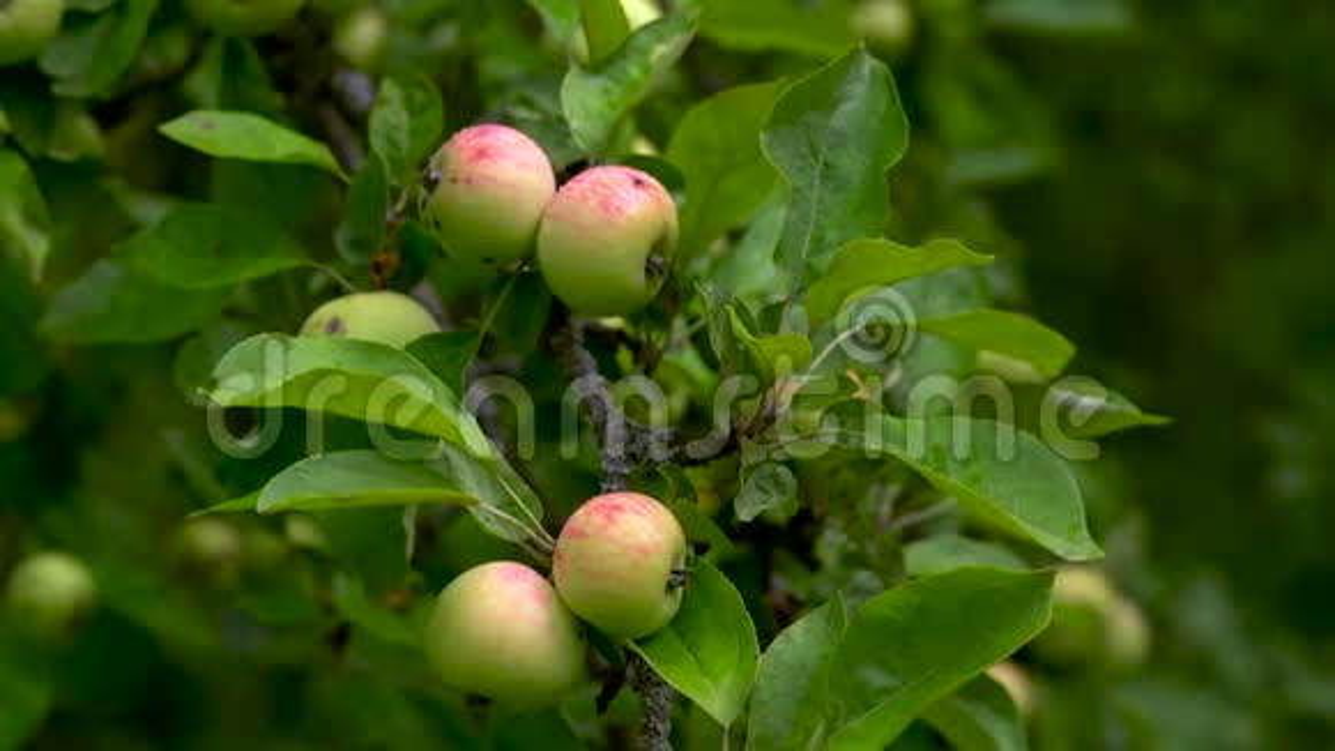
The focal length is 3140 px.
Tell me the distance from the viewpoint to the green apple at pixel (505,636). approximately 89.4 centimetres
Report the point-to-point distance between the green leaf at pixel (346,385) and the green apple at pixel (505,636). approximately 8.5 centimetres
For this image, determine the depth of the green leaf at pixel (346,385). approximately 89.6 centimetres
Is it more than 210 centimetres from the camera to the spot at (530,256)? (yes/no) no
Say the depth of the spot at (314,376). approximately 89.1 centimetres
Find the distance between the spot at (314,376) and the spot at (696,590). approximately 13.0 centimetres
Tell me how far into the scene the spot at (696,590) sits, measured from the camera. approximately 92.3 centimetres
